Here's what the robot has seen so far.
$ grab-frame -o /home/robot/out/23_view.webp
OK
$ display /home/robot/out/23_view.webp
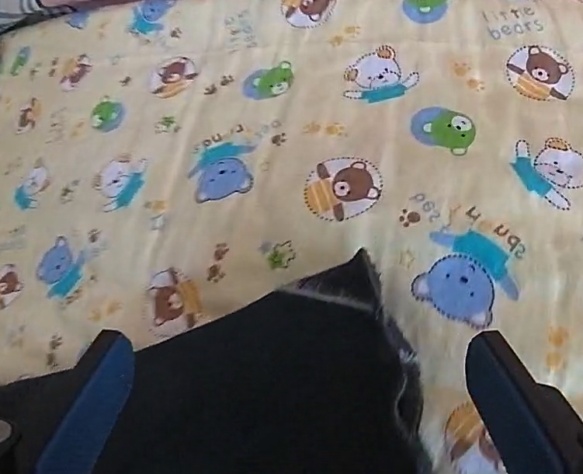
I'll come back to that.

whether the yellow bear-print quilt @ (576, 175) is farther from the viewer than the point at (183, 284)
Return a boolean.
false
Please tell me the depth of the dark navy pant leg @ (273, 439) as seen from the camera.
14.3 cm
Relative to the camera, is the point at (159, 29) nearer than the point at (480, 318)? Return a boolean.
false
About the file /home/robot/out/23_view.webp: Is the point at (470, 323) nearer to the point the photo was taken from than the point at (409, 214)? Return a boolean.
true
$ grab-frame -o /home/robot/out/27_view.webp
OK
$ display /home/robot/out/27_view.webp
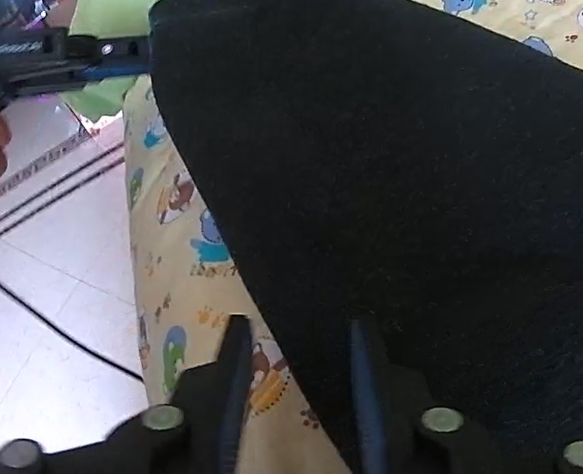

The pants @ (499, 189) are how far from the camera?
14.6 cm
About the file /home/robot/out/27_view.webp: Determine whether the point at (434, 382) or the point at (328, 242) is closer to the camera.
the point at (434, 382)
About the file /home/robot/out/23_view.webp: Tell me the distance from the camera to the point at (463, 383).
14.2 cm
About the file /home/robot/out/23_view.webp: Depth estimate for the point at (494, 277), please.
15.3 cm
